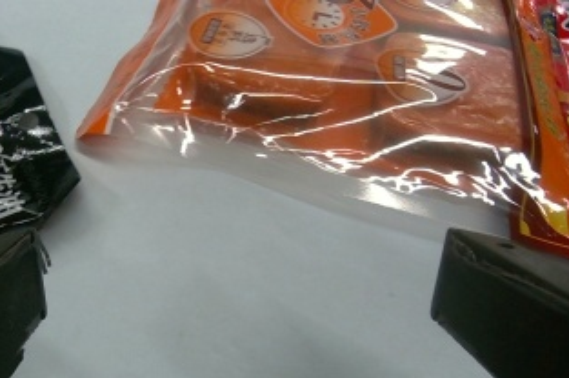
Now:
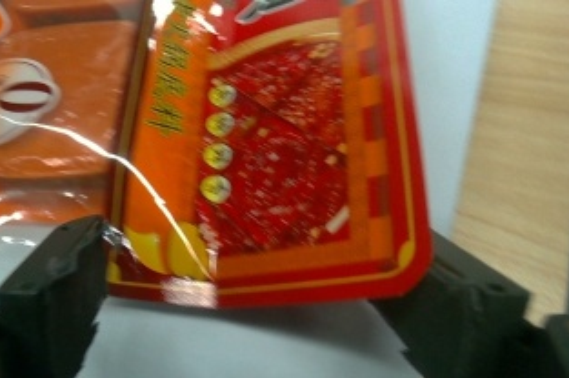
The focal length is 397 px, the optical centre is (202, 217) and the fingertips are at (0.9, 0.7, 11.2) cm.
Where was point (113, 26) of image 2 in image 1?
[497, 50]
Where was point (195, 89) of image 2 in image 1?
[559, 114]
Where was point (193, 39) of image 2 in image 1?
[548, 77]
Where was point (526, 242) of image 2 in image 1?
out of view
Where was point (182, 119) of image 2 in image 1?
[558, 131]
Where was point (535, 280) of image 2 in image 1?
out of view
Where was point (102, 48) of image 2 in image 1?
[493, 63]
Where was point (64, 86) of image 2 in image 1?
[470, 80]
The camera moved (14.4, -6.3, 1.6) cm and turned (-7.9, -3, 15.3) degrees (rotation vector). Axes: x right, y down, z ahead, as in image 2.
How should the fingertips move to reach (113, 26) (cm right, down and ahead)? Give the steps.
Same point in image 1: (497, 50)
Lens distortion: small
Corrected for the turn = (497, 50) rotated by (7.9, 3, -15.3) degrees = (488, -114)
Disparity in x = 488 - 113 = 375 px
Pixels from centre = 488 - 202 = 286 px
Depth = (focal length × move right - pixels from centre × move ahead) / disparity = (397 × 14.4 - 286 × 1.6) / 375 = (5716.8 - 457.6) / 375 = 5259.2 / 375 = 14.0 cm
Right of the camera = (x - centre x) × depth / focal length = (113 - 202) × 14.0 / 397 = -3.1 cm
Down from the camera = (y - centre y) × depth / focal length = (26 - 217) × 14.0 / 397 = -6.7 cm
Offset = (right, down, depth) - fingertips = (-3.1, -6.7, 14.0) - (0.9, 0.7, 11.2) = (-4.0, -7.4, 2.8) cm
Would the fingertips close on that exact spot? no
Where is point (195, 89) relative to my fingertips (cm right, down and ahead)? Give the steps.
Same point in image 1: (559, 114)
Lens distortion: small
Corrected for the turn = (559, 114) rotated by (7.9, 3, -15.3) degrees = (571, -60)
Disparity in x = 571 - 195 = 376 px
Pixels from centre = 571 - 202 = 369 px
Depth = (focal length × move right - pixels from centre × move ahead) / disparity = (397 × 14.4 - 369 × 1.6) / 376 = (5716.8 - 590.4) / 376 = 5126.4 / 376 = 13.6 cm
Right of the camera = (x - centre x) × depth / focal length = (195 - 202) × 13.6 / 397 = -0.2 cm
Down from the camera = (y - centre y) × depth / focal length = (89 - 217) × 13.6 / 397 = -4.4 cm
Offset = (right, down, depth) - fingertips = (-0.2, -4.4, 13.6) - (0.9, 0.7, 11.2) = (-1.1, -5.1, 2.4) cm
Would the fingertips close on that exact spot? no
